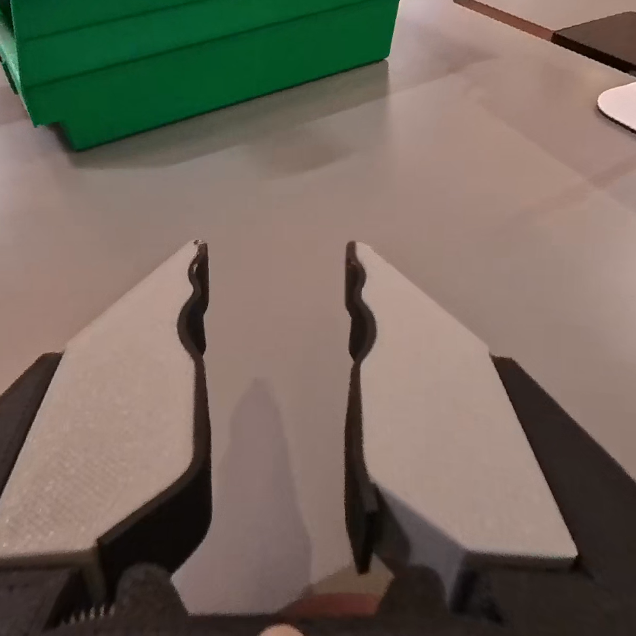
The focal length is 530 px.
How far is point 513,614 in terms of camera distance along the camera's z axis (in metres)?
0.060

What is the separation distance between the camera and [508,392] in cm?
8.9

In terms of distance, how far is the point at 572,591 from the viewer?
63mm

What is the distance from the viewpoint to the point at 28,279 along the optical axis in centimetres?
25.7

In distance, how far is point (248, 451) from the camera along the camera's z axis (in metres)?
0.196

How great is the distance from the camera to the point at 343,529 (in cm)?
17.8

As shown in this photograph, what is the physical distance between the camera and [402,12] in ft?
1.688

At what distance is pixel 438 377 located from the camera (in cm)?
9.1
